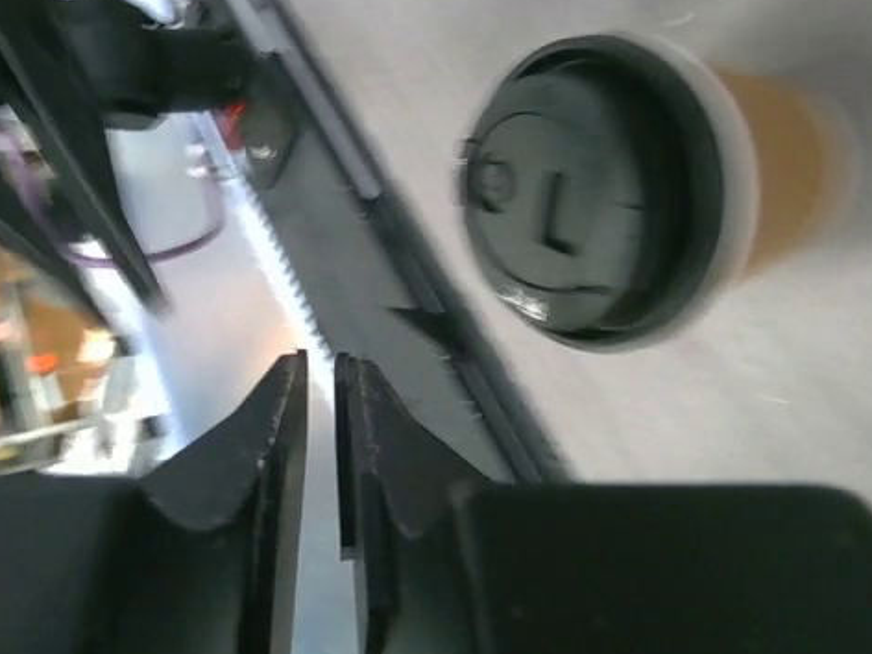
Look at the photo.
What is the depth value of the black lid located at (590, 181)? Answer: From the look of it, the black lid located at (590, 181) is 0.185 m from the camera.
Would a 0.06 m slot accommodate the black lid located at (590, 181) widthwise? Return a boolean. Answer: False
